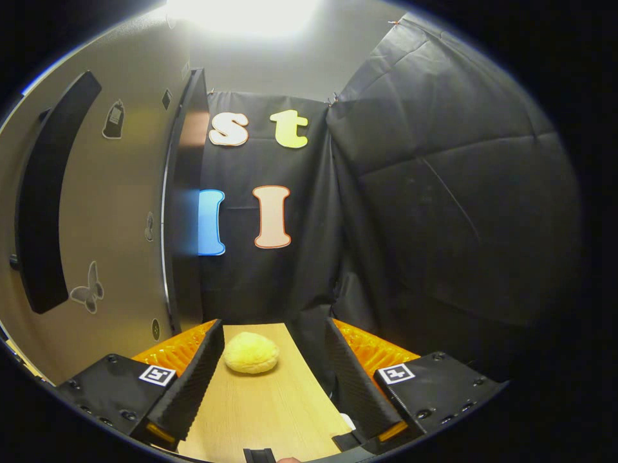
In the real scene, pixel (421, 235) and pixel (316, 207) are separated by 587 mm, point to point.
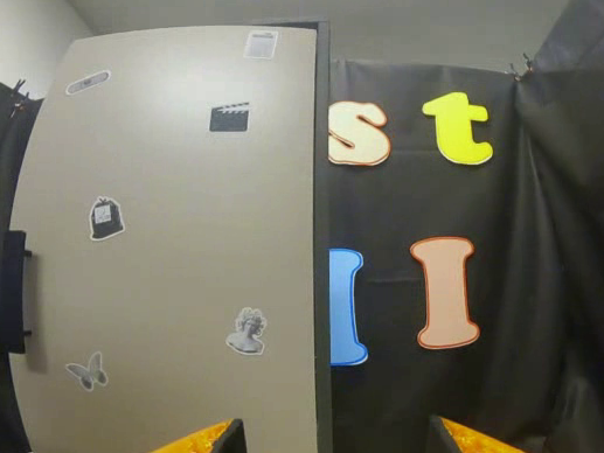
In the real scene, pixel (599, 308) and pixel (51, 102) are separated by 1105 mm, point to point.
